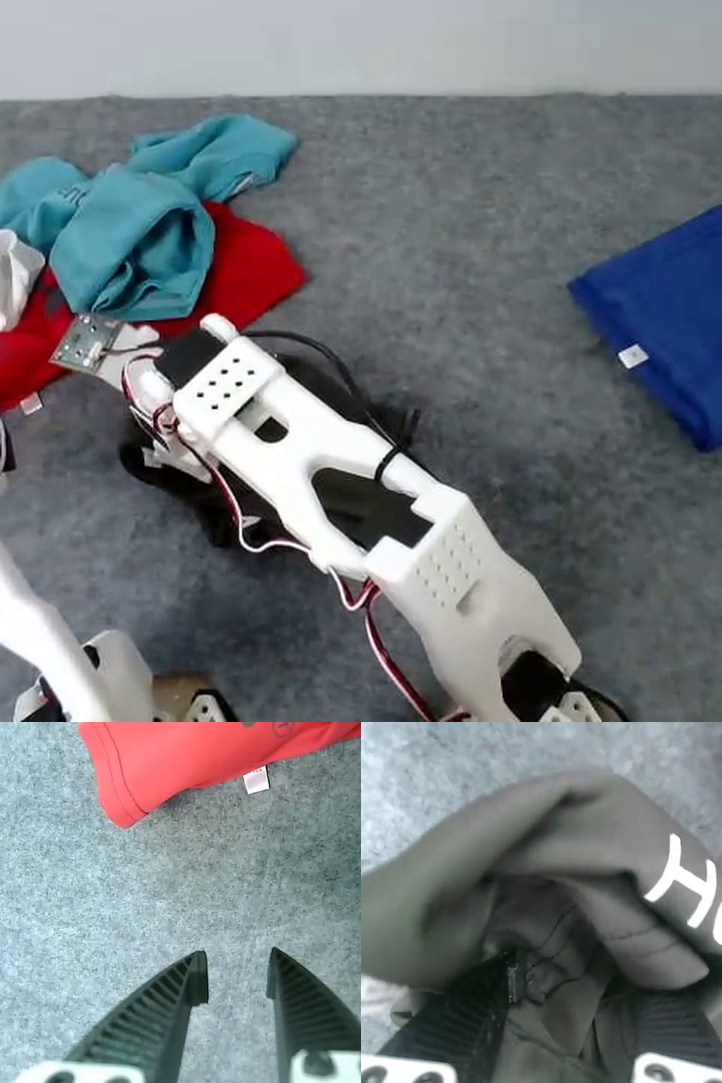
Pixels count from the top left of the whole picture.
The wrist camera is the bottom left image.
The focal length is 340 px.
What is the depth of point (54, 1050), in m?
0.25
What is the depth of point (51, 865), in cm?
23.1
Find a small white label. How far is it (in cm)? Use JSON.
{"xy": [256, 780], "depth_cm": 21.2}
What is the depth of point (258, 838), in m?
0.22
